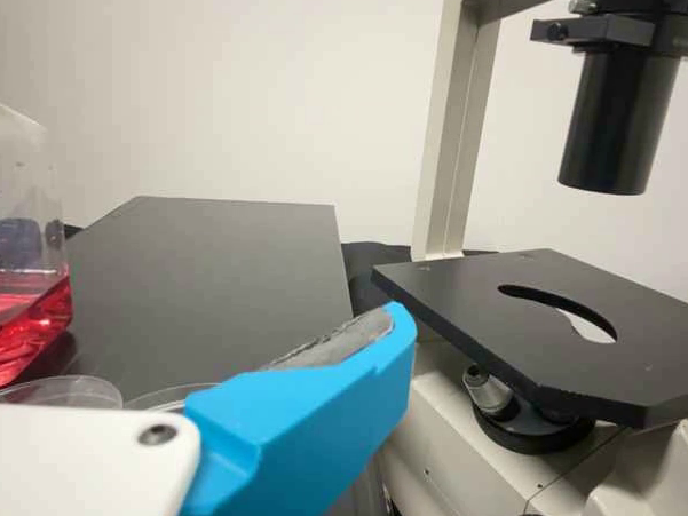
What is the distance between the camera and the surface at 216,109?
[a] 218.1 cm
[b] 1045.5 cm
[c] 477.5 cm
[d] 99.6 cm
Answer:
d
Camera-to-surface at 335,169 range?
[a] 15.0 cm
[b] 104.8 cm
[c] 54.8 cm
[d] 28.6 cm
Answer:
b
Which would the camera see as farther away: the surface at 667,397 or the surface at 427,341?
[a] the surface at 427,341
[b] the surface at 667,397
Answer:
a
Depth ordering question: the surface at 499,420 in front of the surface at 354,258 relative to the camera?
[a] No
[b] Yes
Answer:
b
